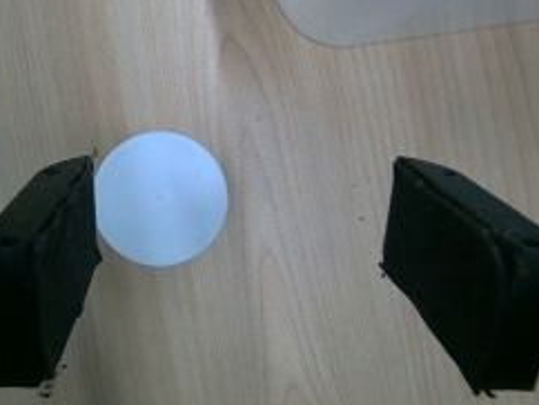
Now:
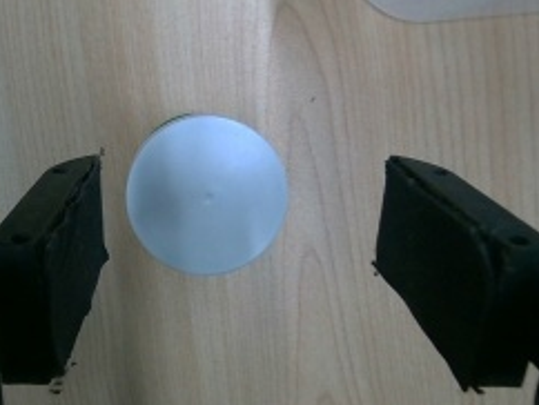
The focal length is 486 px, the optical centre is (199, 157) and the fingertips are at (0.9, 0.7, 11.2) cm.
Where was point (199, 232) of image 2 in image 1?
[157, 229]
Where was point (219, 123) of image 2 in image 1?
[172, 139]
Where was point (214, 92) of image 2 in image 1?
[172, 116]
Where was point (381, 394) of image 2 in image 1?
[343, 381]
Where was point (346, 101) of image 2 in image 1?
[288, 118]
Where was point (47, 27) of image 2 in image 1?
[25, 68]
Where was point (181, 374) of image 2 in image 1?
[158, 371]
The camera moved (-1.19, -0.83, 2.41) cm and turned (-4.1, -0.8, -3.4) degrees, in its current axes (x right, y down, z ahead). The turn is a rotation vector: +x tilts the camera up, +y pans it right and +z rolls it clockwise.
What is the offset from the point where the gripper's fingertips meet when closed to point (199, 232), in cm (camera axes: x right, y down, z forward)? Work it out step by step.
In image 1: (157, 229)
Lens distortion: small
With the camera's turn undone = (157, 229) rotated by (4.1, 0.8, 3.4) degrees = (161, 191)
Shift in y = 191 − 232 = -41 px
Pixels from centre = 191 − 157 = 34 px
Depth = (focal length × move down − pixels from centre × move ahead) / shift = (486 × (-0.83) − 34 × 2.41) / (-41) = (-403.38 − 81.94) / (-41) = -485.32 / (-41) = 11.8 cm
Right of the camera = (x − centre x) × depth / focal length = (199 − 199) × 11.8 / 486 = 0.0 cm
Down from the camera = (y − centre y) × depth / focal length = (232 − 157) × 11.8 / 486 = 1.8 cm
Offset = (right, down, depth) − fingertips = (0.0, 1.8, 11.8) − (0.9, 0.7, 11.2) = (-0.9, 1.1, 0.6) cm
Is that point where the fingertips would close? maybe
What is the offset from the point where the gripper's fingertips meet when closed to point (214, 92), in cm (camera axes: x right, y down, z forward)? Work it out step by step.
In image 1: (172, 116)
Lens distortion: small
With the camera's turn undone = (172, 116) rotated by (4.1, 0.8, 3.4) degrees = (182, 79)
Shift in x = 182 − 214 = -32 px
Pixels from centre = 182 − 199 = -17 px
Depth = (focal length × move right − pixels from centre × move ahead) / shift = (486 × (-1.19) − (-17) × 2.41) / (-32) = (-578.34 − (-40.97)) / (-32) = -537.37 / (-32) = 16.8 cm
Right of the camera = (x − centre x) × depth / focal length = (214 − 199) × 16.8 / 486 = 0.5 cm
Down from the camera = (y − centre y) × depth / focal length = (92 − 157) × 16.8 / 486 = -2.2 cm
Offset = (right, down, depth) − fingertips = (0.5, -2.2, 16.8) − (0.9, 0.7, 11.2) = (-0.4, -2.9, 5.6) cm
Is that point where the fingertips would close? no
